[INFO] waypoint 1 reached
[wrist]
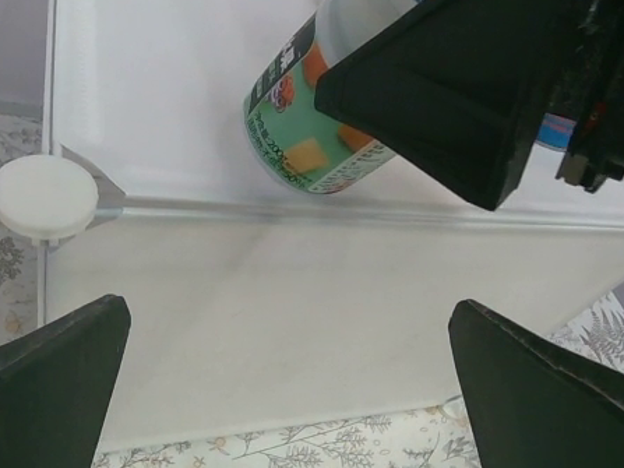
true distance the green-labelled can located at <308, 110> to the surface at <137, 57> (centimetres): 11.2
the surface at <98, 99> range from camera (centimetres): 23.7
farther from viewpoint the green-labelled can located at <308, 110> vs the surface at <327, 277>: surface at <327, 277>
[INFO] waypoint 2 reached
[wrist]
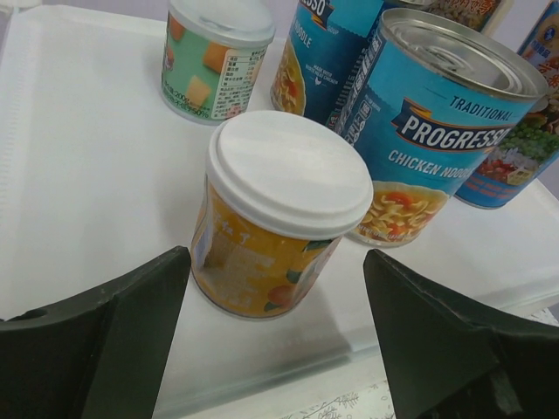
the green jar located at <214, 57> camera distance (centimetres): 20.3
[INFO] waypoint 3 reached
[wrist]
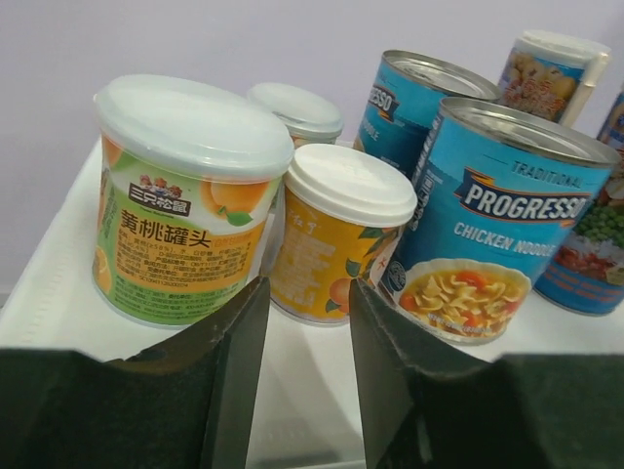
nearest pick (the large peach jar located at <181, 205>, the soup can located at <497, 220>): large peach jar
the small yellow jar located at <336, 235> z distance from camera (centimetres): 16.7
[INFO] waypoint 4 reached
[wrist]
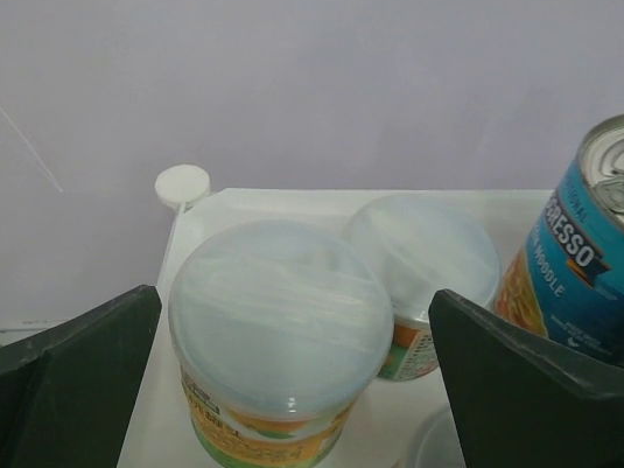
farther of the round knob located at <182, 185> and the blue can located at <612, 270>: round knob
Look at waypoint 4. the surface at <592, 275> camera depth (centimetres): 16.9
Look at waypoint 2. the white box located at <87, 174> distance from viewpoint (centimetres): 18.0
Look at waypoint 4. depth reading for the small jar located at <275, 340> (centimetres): 14.4
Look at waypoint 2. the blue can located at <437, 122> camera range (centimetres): 14.9
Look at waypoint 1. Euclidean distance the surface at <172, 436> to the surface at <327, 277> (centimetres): 23.9
